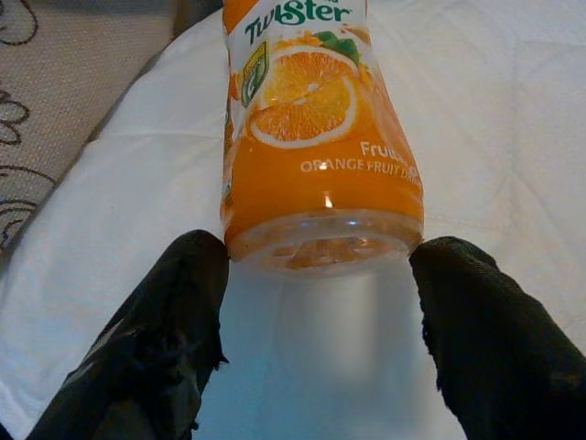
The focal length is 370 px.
Question: How far back from the lens is the point at (412, 76)?
Answer: 17.6cm

Question: Depth estimate for the point at (491, 94), please.
Answer: 17.6cm

Question: How much distance separates the camera from the point at (382, 27)?
Answer: 18.4cm

Question: Quick one: depth of the point at (526, 301)?
Answer: 6.7cm

Question: Estimate depth: the point at (392, 179).
Answer: 9.0cm

Question: Find the distance between the point at (180, 175) and the camera.
Answer: 15.2cm

